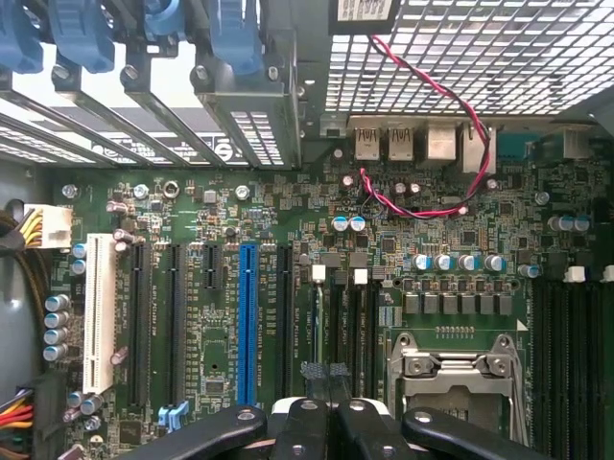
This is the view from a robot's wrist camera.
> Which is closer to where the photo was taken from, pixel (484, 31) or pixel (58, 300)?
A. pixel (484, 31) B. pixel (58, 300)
A
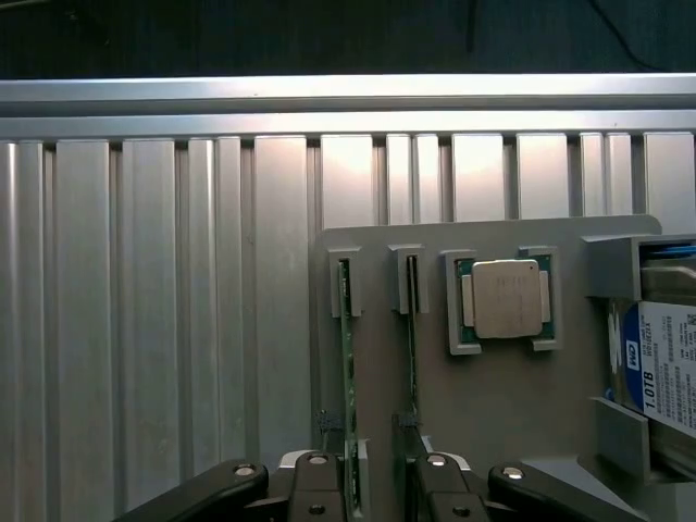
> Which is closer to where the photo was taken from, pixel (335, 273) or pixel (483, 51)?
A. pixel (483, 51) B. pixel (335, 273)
B
